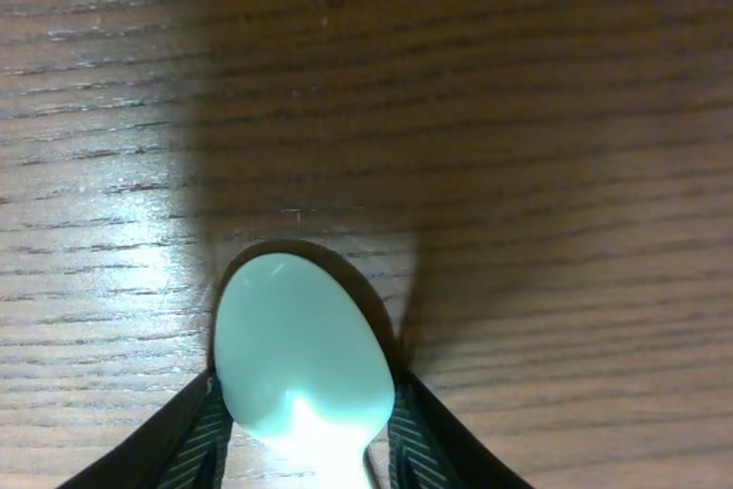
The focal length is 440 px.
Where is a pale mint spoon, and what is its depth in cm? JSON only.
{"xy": [300, 361], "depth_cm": 8.3}
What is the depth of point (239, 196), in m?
0.073
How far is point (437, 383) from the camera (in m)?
0.095
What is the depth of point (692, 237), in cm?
7.6
